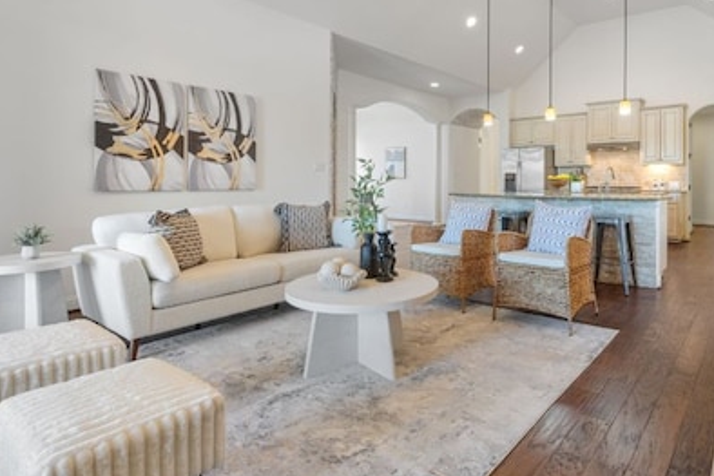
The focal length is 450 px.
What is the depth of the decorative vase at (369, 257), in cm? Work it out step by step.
Opposite edges: (368, 232), (368, 278)
Actual span ≈ 28.5 cm
Span in pixels = 278 - 232 = 46 px
Depth = focal length * actual span / span in pixels = 450 * 28.5 / 46 = 278.8 cm
